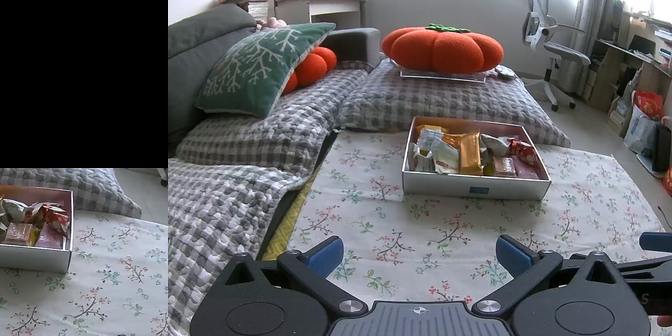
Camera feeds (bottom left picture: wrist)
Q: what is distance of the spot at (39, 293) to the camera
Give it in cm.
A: Close to 33.3 centimeters.
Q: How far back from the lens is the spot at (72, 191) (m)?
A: The spot at (72, 191) sits about 0.489 meters away.
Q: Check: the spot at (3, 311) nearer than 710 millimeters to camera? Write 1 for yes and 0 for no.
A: 1
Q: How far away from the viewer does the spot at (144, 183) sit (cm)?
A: 167.5 centimeters from the camera.
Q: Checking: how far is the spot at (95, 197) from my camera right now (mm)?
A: About 523 millimeters from the camera.
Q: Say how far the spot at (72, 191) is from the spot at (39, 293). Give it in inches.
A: My estimate is 9.7 inches.
